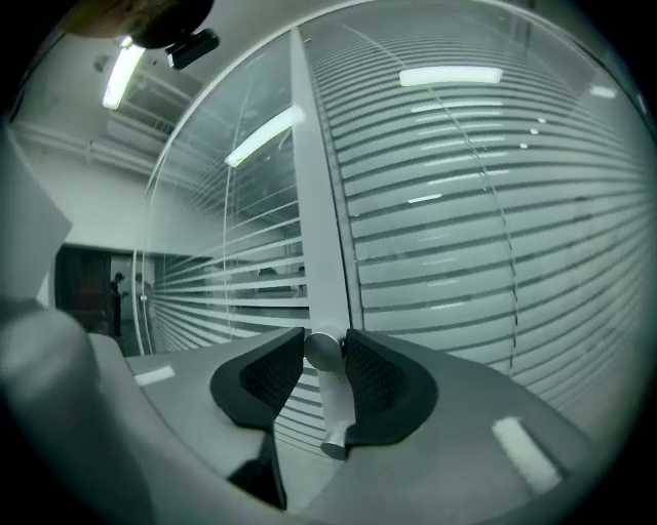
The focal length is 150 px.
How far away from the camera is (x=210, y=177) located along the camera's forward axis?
0.879ft

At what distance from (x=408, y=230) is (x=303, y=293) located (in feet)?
0.39

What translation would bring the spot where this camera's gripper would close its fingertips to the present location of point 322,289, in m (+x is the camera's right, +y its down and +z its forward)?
(0.002, -0.030, 0.010)

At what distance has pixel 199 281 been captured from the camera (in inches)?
9.94

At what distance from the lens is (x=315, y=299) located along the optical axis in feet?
0.38

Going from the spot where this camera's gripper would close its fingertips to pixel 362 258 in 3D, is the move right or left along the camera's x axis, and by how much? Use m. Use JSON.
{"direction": "right", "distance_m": 0.037}

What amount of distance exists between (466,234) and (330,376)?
0.16 m

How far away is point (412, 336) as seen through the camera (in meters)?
0.11

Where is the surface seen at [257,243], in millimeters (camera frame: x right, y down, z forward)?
(-93, -20, 190)

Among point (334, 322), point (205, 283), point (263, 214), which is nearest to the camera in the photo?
point (334, 322)

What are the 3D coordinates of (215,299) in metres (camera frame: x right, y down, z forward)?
(-0.193, 0.070, 0.225)

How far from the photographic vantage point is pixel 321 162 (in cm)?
12.8

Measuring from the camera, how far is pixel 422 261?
11.6 cm

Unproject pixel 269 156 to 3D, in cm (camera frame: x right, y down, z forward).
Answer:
(-8.8, -15.3, 19.8)

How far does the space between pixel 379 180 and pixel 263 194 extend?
5.99 inches

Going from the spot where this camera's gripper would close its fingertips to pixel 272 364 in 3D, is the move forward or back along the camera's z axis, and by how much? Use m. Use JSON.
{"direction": "back", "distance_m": 0.038}

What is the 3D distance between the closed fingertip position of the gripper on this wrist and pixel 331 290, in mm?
31

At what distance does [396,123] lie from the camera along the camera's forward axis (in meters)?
0.13

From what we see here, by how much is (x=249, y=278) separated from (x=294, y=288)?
7.2 centimetres

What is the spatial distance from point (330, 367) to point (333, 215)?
118 millimetres

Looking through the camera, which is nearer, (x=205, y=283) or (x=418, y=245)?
(x=418, y=245)

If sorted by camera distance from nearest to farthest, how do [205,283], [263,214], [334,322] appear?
[334,322], [263,214], [205,283]

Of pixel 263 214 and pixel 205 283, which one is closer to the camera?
pixel 263 214

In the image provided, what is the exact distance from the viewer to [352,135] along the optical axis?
14.6cm

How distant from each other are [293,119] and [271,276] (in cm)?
19.2

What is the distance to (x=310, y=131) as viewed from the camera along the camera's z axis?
13.4 centimetres
